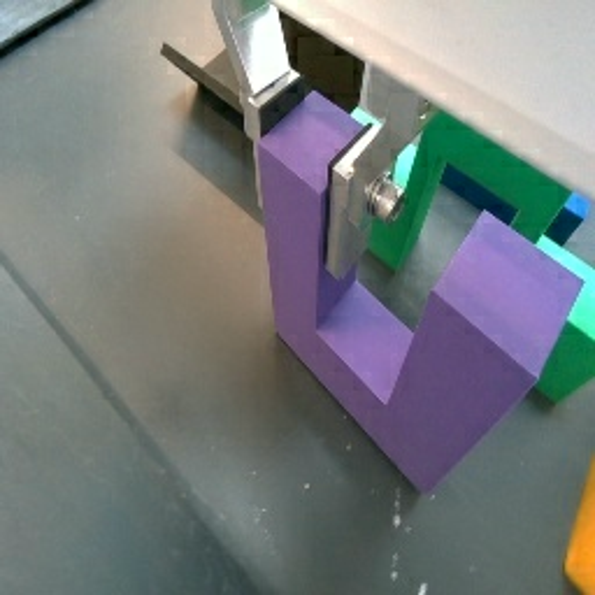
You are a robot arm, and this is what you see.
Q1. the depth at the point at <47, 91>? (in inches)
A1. Roughly 11.6 in.

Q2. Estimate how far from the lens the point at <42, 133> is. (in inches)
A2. Roughly 10.8 in.

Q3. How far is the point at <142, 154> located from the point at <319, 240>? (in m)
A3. Roughly 0.190 m.

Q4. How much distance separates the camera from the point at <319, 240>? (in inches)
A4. Roughly 5.3 in.

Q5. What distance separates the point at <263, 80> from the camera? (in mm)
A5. Roughly 127 mm.

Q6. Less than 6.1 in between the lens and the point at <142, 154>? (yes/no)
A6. No.

